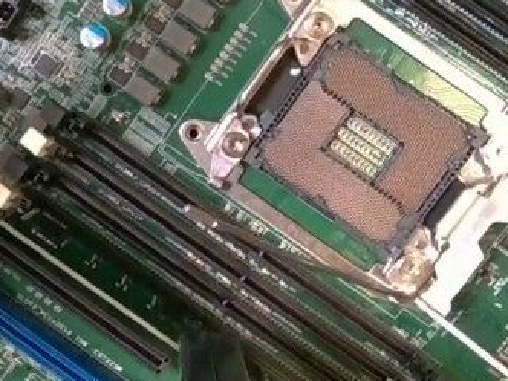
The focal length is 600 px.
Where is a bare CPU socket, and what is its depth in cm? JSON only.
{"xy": [364, 152], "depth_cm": 19.6}
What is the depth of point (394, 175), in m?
0.195
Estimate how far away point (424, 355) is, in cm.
19.6
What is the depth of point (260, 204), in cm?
19.9
